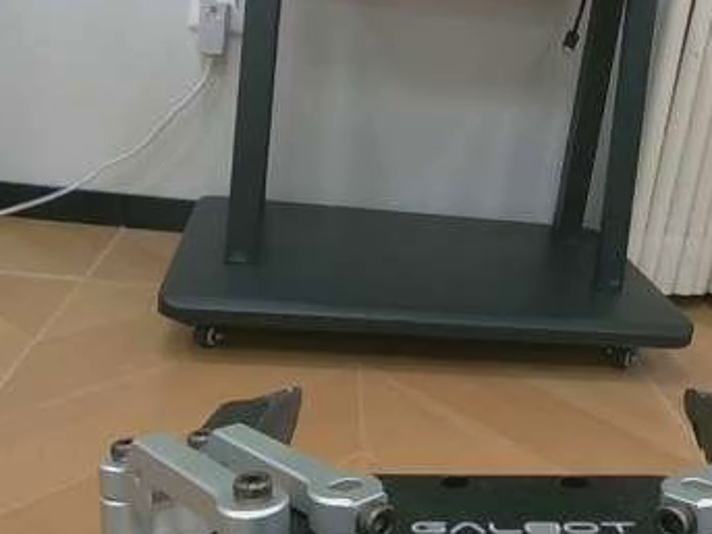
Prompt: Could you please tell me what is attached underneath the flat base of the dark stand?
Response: Small caster wheels are attached under the base of the stand.

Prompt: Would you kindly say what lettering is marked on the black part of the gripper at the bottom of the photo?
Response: The black part of the gripper is marked with the word "GALBOT" in light letters.

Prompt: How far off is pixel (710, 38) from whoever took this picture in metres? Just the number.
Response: 1.18

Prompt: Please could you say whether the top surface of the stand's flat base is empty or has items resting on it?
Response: Empty, with no items on it.

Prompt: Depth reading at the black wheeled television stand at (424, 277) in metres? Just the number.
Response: 1.13

